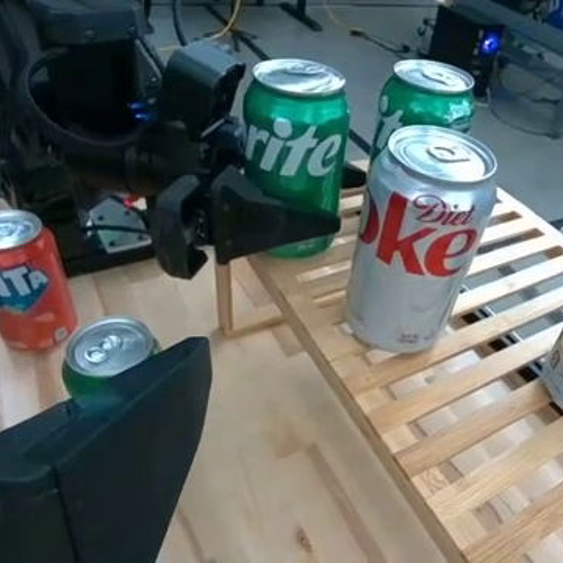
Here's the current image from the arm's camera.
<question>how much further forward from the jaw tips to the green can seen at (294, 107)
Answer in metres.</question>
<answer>0.200 metres</answer>
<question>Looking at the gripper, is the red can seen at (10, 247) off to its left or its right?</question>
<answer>left</answer>
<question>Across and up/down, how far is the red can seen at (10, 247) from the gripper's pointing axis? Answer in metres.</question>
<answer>0.288 metres left, 0.064 metres down</answer>
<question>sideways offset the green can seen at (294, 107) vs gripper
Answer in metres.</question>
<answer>0.045 metres left</answer>
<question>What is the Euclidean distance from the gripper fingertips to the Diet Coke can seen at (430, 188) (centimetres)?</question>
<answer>13.9 centimetres</answer>
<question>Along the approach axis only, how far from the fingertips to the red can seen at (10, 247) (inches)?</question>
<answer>11.4 inches</answer>
